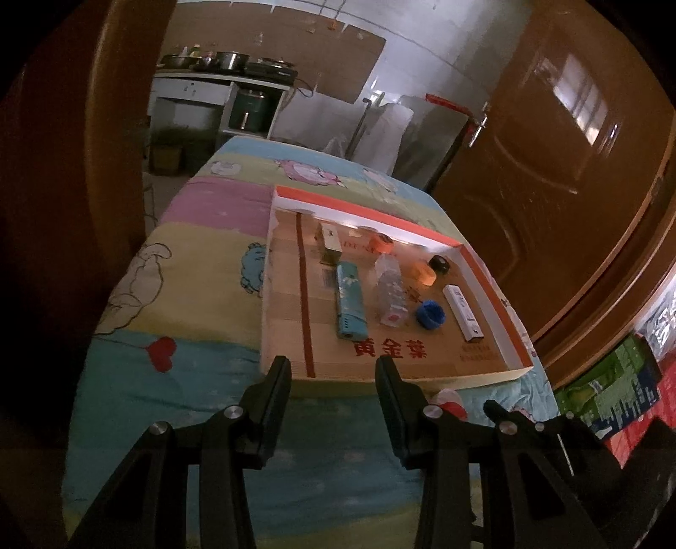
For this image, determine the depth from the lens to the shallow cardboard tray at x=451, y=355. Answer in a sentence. It's roughly 9.5 in from the lens.
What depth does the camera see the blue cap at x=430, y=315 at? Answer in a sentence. That's 9.9 in.
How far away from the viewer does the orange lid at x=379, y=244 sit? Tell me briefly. 12.3 in or so.
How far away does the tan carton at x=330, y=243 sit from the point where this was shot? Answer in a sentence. It's 9.9 in away.
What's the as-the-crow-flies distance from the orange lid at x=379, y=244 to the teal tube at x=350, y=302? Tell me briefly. Around 4.9 in.
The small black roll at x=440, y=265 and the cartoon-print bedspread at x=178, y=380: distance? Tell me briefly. Best guess: 13.1 in.
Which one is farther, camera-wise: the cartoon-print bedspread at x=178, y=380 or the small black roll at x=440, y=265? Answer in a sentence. The small black roll is deeper.
